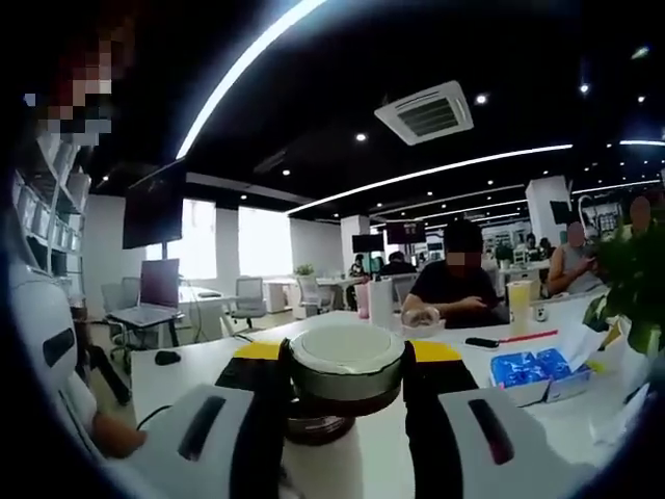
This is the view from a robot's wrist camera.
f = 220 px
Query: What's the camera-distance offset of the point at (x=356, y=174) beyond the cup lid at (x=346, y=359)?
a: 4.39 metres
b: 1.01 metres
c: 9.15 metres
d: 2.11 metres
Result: a: 4.39 metres
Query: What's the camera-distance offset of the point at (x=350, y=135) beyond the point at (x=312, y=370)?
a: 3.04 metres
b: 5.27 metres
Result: a: 3.04 metres
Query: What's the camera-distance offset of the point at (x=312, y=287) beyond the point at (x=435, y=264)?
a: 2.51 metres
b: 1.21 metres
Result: a: 2.51 metres
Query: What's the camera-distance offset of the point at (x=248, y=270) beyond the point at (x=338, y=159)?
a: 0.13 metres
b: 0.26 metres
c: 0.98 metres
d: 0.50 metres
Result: c: 0.98 metres
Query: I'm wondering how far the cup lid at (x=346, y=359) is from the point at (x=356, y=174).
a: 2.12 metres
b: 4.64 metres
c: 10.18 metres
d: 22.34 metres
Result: b: 4.64 metres
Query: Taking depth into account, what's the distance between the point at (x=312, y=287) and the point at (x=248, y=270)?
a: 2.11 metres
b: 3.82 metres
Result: a: 2.11 metres
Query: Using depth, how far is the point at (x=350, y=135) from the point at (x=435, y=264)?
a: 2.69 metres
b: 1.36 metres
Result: a: 2.69 metres
